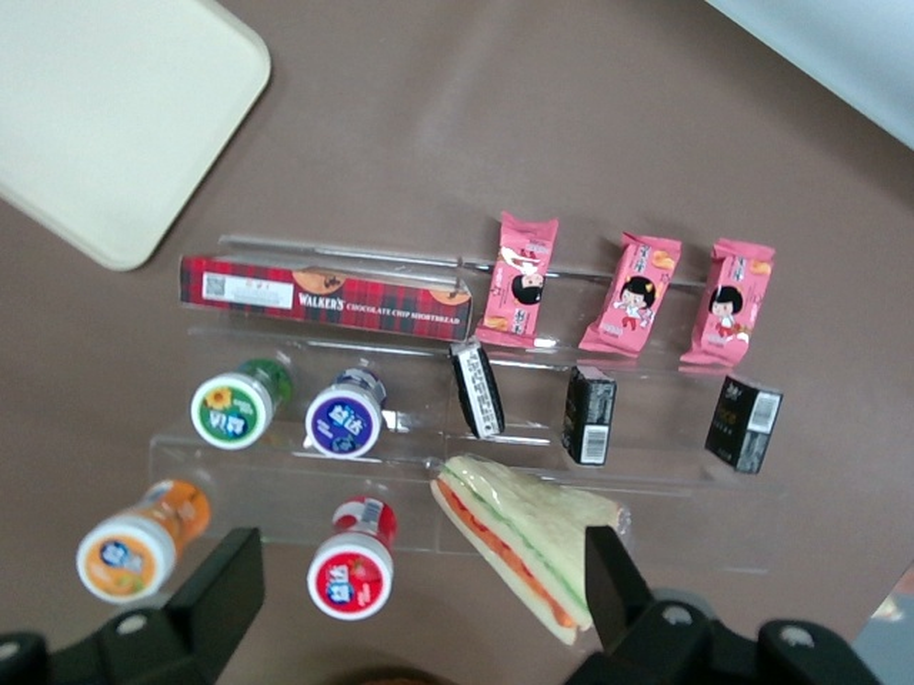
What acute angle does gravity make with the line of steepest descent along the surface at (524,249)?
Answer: About 88°
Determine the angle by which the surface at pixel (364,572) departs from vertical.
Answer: About 86°
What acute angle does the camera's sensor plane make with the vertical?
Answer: About 81°
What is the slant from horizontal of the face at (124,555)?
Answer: About 5°
